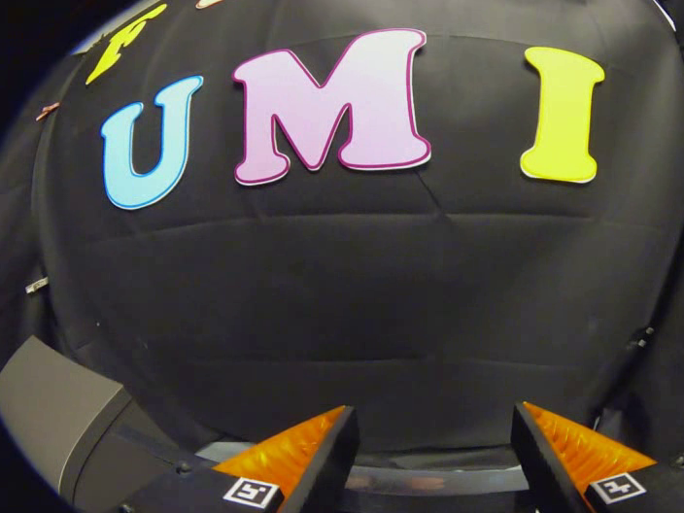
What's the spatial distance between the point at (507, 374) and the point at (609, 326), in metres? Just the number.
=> 0.208
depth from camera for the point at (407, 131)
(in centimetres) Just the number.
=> 39.3
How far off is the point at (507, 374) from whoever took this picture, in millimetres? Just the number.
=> 448
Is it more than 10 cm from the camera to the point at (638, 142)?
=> yes
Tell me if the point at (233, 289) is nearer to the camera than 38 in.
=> yes
